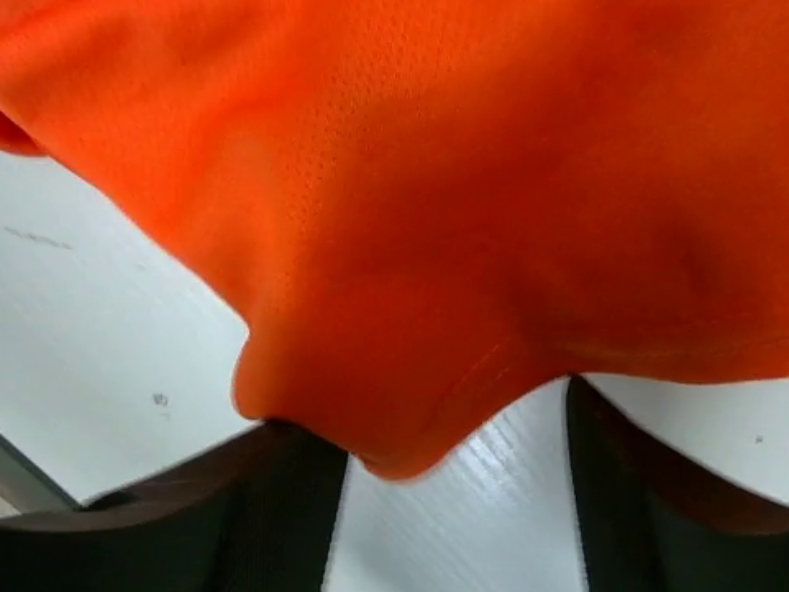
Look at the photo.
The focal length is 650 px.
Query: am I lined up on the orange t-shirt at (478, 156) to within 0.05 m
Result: No
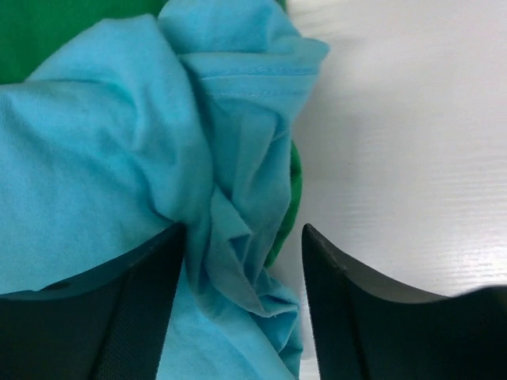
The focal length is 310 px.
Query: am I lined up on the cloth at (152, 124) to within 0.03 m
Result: No
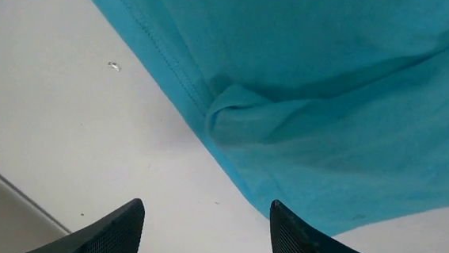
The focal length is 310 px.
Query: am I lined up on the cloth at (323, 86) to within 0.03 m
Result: No
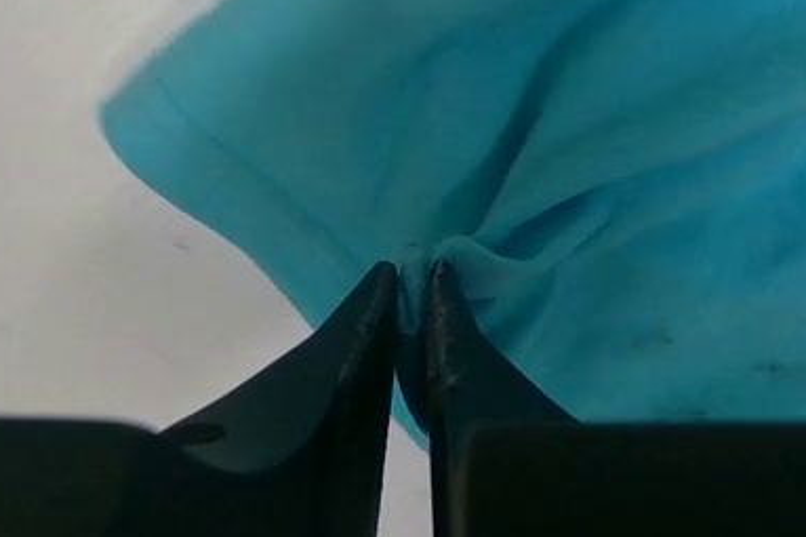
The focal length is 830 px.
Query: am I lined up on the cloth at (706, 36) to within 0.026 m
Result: No
